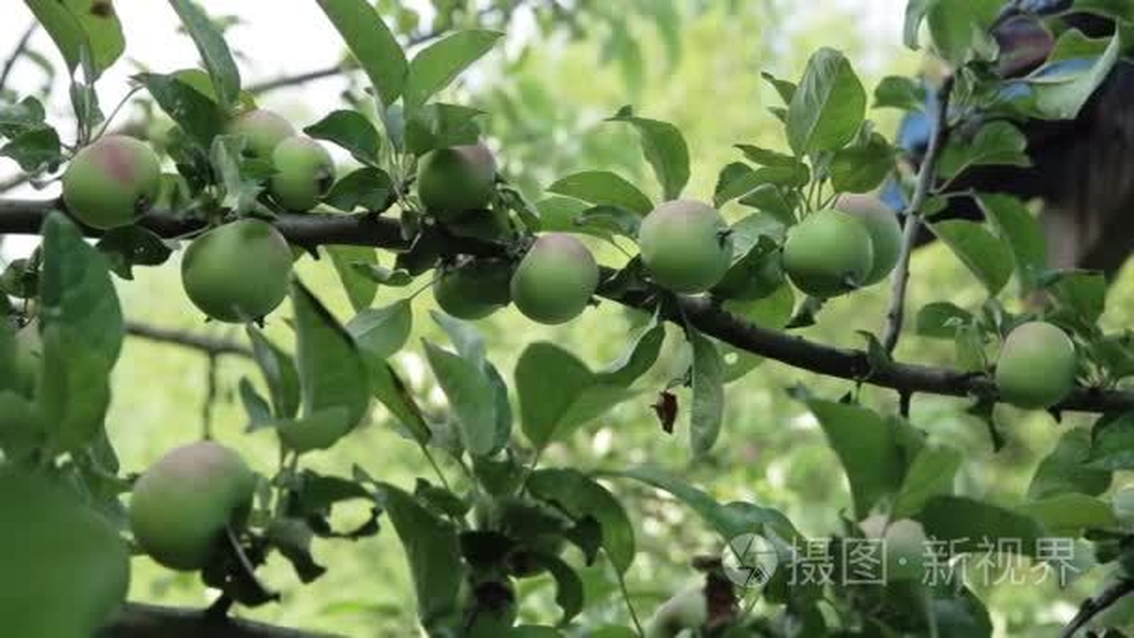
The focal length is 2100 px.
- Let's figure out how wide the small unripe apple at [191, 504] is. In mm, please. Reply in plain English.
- The physical width of the small unripe apple at [191, 504] comes out to 40 millimetres.
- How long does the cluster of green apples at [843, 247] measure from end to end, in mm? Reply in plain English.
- At full length, the cluster of green apples at [843, 247] measures close to 47 millimetres.
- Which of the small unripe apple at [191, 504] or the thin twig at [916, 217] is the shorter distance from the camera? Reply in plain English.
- Of the small unripe apple at [191, 504] and the thin twig at [916, 217], nearest the camera position is the small unripe apple.
